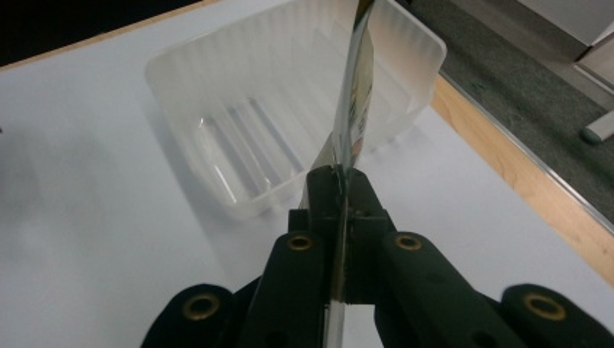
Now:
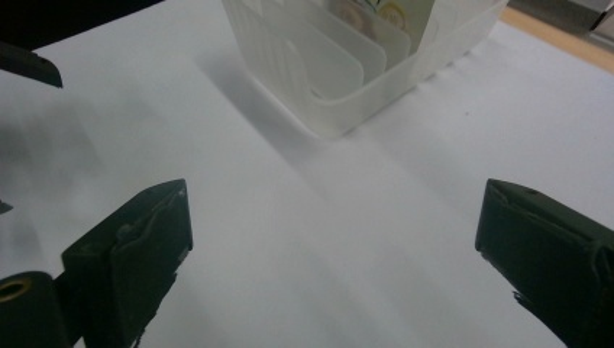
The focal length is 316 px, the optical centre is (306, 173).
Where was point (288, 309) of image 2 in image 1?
out of view
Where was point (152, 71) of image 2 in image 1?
[102, 117]
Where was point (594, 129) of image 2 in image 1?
[471, 235]
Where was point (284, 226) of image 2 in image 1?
hidden
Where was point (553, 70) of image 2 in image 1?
[459, 168]
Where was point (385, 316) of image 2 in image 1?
out of view
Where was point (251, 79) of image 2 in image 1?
[191, 139]
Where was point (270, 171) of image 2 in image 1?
[188, 241]
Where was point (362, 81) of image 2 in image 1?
[287, 160]
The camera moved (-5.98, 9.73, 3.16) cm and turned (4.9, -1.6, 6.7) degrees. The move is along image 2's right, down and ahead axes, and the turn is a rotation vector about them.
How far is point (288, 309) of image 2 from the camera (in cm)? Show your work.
Same point in image 1: out of view, so can't triangulate
Depth ≈ 19.1 cm
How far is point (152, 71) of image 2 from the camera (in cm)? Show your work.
Same point in image 1: (102, 117)
Lens distortion: small
With the camera's turn undone = (102, 117) rotated by (-4.9, 1.6, -6.7) degrees = (112, 168)
Disparity in y = 168 - 71 = 97 px
Pixels from centre = 168 - 173 = -5 px
Depth = (focal length · move down - pixels from centre · move ahead) / disparity = (316 · 9.73 - (-5) · 3.16) / 97 = (3074.68 - (-15.8)) / 97 = 3090.48 / 97 = 31.9 cm
